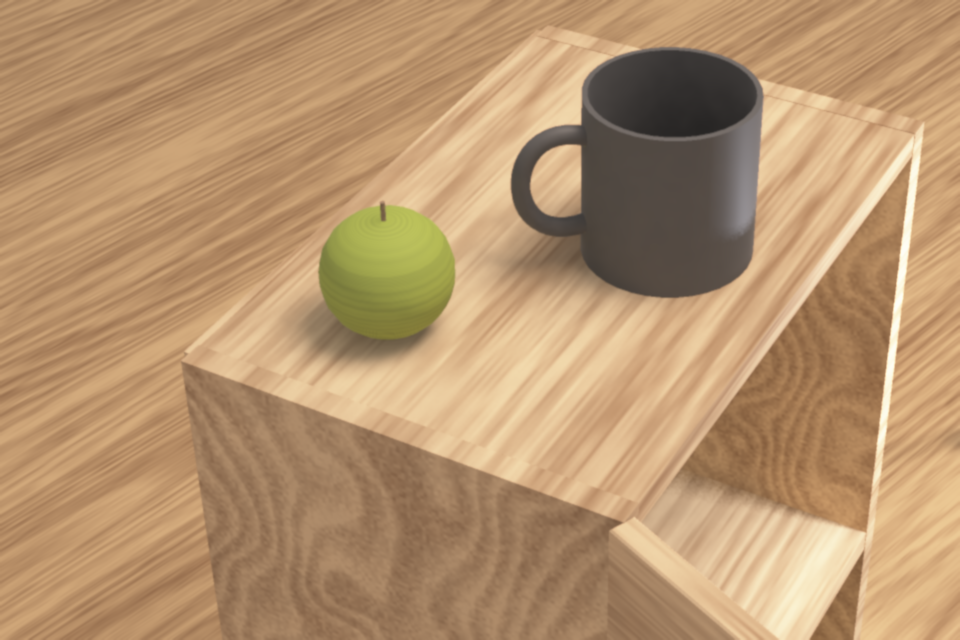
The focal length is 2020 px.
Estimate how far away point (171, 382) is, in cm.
192.3
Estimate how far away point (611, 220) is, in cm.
97.9
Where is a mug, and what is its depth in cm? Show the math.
Location: (654, 185)
Opposite edges: (515, 162), (757, 178)
Span in pixels = √((757 − 515)² + (178 − 162)²) = 243 px
Real span ≈ 11.7 cm
Distance from the camera = focal length × real span ÷ span in pixels = 2020 × 11.7 ÷ 243 = 97.3 cm
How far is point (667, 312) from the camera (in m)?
0.98
